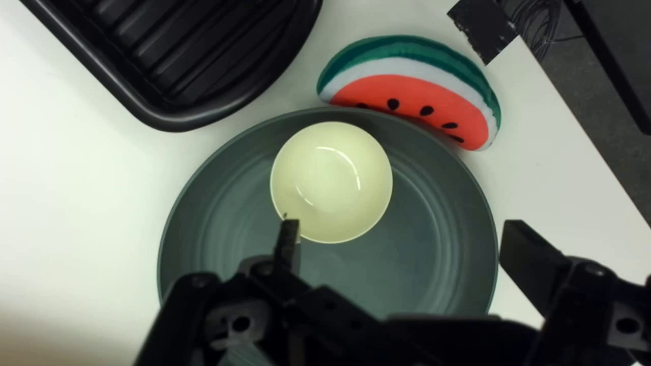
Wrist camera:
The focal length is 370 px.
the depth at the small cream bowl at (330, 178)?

27.4 cm

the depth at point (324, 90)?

25.4 cm

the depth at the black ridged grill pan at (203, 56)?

26.2 cm

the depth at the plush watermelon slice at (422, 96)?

23.9 cm

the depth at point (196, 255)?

28.5 cm

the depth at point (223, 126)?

27.6 cm

